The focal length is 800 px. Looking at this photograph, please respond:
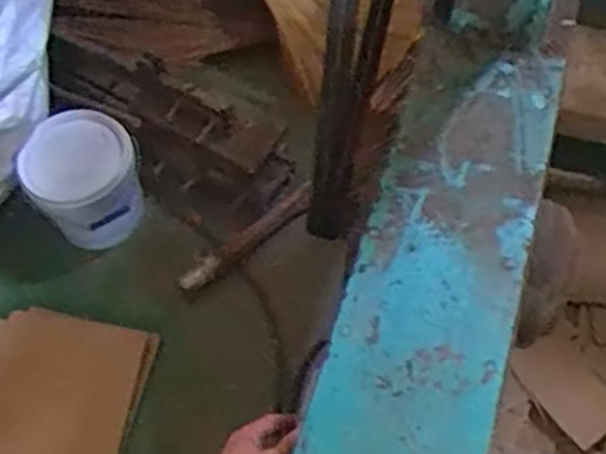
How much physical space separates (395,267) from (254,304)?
85.2 cm

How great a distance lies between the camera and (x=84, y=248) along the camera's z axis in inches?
58.46

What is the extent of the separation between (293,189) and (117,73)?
0.382 metres

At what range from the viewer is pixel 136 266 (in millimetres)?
1511

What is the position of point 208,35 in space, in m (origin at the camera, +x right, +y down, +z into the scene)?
(-0.195, -0.392, 1.650)

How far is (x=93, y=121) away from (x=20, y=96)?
20.9 cm

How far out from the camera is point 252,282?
1560mm

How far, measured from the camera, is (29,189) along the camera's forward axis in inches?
53.93

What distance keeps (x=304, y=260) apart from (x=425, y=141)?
2.537 feet

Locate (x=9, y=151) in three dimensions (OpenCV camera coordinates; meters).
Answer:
(-0.494, -0.128, 1.361)

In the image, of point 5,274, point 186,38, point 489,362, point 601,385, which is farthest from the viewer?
point 186,38

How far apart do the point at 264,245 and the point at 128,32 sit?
50.7 cm

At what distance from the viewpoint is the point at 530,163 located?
80.8 centimetres

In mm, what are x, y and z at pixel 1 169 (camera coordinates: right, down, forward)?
(-511, -97, 1370)

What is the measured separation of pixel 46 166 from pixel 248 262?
40.6cm

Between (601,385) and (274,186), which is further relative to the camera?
(274,186)

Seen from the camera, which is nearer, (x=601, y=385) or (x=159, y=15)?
(x=601, y=385)

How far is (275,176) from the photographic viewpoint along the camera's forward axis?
1517mm

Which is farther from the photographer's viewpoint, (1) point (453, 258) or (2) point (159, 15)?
(2) point (159, 15)

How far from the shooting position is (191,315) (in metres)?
1.559

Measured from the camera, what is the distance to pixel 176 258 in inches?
59.63

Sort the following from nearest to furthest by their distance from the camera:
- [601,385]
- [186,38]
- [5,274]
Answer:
[601,385] → [5,274] → [186,38]

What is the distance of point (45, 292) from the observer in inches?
58.65
